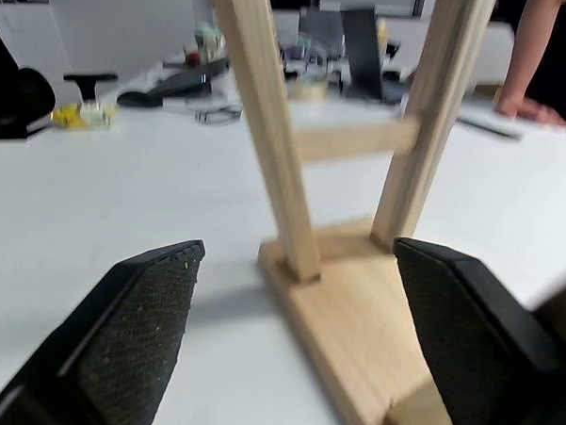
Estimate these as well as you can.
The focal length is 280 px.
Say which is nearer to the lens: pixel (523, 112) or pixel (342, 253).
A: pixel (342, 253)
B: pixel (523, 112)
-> A
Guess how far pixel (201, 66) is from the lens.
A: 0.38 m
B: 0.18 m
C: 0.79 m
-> C
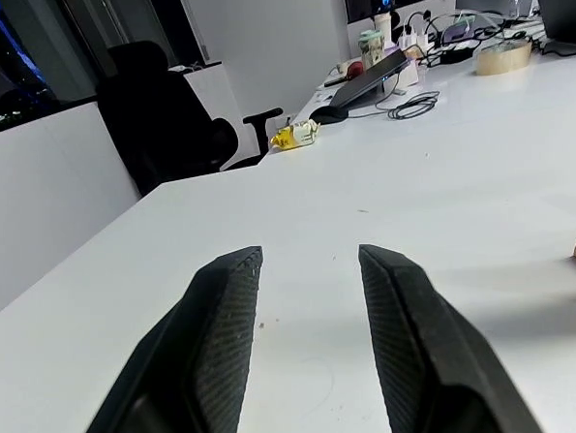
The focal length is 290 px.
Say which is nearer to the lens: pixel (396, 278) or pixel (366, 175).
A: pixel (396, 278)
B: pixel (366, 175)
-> A
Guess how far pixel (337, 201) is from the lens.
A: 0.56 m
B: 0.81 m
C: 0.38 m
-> C
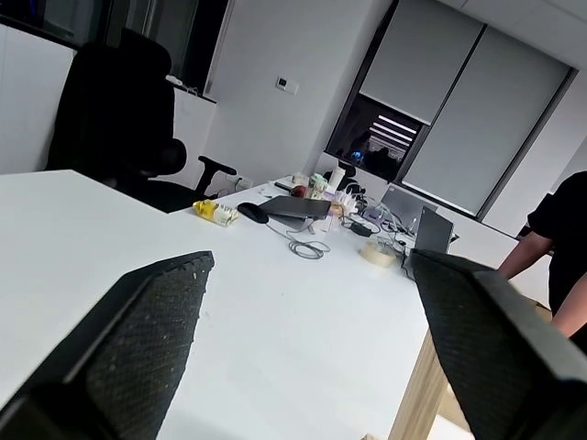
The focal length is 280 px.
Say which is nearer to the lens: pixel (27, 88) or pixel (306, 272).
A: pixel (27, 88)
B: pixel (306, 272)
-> B
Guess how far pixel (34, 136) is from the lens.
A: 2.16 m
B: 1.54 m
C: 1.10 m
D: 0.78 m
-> C
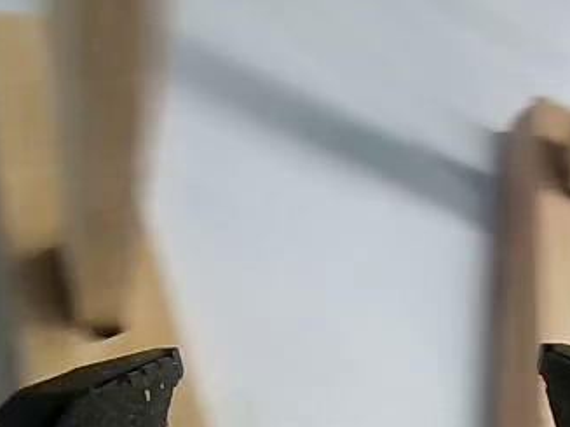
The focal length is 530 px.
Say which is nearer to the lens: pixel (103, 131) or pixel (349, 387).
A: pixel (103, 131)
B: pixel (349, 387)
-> A
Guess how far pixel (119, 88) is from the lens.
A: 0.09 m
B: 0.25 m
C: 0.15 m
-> A
